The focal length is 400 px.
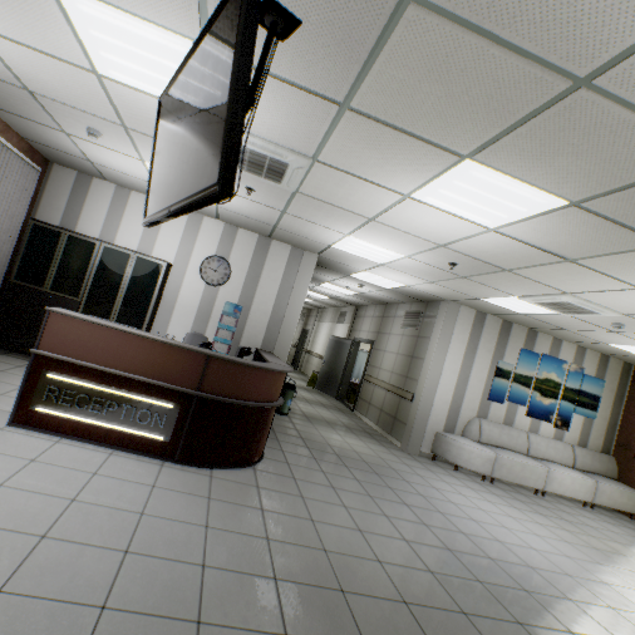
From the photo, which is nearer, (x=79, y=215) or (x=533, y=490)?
(x=79, y=215)

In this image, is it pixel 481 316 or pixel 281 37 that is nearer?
pixel 281 37

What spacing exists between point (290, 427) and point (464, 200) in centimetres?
514

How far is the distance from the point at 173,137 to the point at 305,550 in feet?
10.3

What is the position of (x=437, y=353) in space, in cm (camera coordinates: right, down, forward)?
(250, 74, 851)

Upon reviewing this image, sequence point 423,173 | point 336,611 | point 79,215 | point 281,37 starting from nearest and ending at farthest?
point 281,37 → point 336,611 → point 423,173 → point 79,215

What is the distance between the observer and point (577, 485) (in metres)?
8.28

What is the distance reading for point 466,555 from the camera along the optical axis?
13.7 ft

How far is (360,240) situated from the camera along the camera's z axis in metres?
6.07

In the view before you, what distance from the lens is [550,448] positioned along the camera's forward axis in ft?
29.3

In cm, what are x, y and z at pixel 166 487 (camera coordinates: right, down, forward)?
(-136, 152, 356)

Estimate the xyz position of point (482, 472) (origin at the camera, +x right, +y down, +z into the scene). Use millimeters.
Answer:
(3159, 2973, 7847)

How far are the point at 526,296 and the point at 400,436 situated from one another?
13.2 ft

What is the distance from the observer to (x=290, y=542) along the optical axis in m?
3.30

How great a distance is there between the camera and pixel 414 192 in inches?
155

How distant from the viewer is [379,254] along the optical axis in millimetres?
6517

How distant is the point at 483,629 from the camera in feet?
9.71

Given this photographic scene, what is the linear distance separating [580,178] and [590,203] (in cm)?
41

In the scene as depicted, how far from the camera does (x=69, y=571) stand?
87.4 inches

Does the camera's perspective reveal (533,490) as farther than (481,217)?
Yes

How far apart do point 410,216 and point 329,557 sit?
136 inches

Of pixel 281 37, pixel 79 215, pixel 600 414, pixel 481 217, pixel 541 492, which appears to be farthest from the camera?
pixel 600 414

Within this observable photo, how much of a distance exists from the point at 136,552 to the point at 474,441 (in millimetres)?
7454
